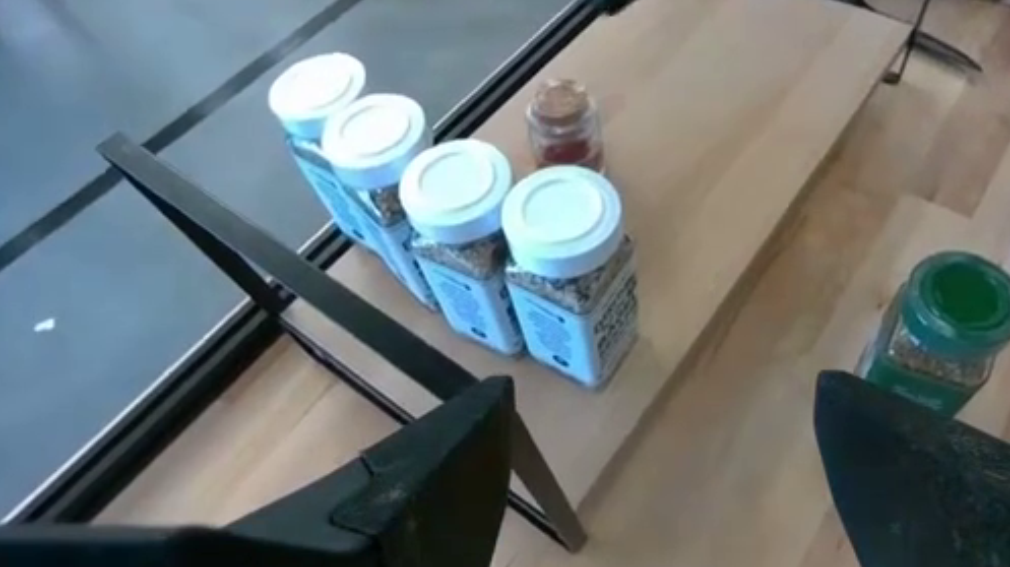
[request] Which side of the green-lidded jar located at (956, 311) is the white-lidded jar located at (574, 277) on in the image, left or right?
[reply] left
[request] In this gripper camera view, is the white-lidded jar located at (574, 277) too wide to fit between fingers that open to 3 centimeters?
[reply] Yes
